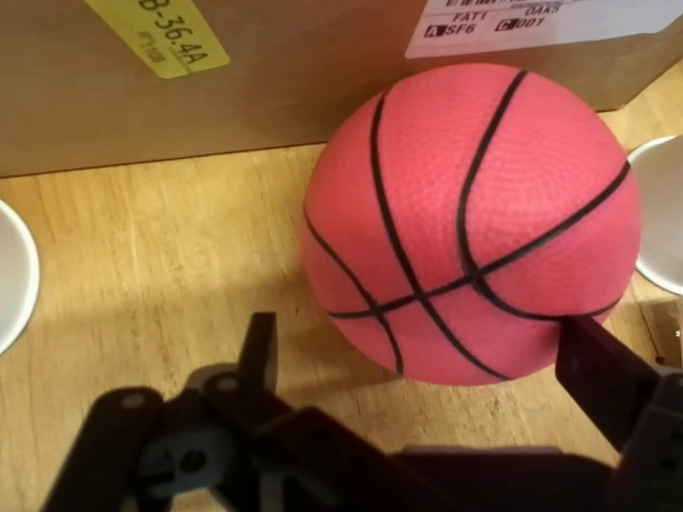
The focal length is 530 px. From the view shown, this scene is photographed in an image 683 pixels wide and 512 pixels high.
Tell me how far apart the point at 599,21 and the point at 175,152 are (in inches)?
6.95

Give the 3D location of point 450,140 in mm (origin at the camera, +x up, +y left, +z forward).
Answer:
(32, -30, 147)

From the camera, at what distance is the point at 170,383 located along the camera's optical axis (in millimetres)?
231

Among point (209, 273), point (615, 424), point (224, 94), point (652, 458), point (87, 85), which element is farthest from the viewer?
point (209, 273)

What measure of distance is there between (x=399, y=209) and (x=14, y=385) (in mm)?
186

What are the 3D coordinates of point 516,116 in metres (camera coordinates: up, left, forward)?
(0.038, -0.048, 0.148)

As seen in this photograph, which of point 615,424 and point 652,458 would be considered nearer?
point 652,458

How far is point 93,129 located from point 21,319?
0.295ft

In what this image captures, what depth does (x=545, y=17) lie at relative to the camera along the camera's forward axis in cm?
17.7

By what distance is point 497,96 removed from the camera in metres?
0.15

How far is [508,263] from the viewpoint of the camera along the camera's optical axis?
145 mm

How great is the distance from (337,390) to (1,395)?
0.14m

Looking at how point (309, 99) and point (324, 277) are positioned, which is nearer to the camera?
point (324, 277)

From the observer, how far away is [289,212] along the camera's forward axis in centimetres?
25.2

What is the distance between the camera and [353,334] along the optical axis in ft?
0.58

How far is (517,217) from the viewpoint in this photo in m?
0.14

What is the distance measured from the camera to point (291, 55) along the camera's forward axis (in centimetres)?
17.3

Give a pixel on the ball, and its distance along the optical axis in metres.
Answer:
(469,226), 0.143 metres
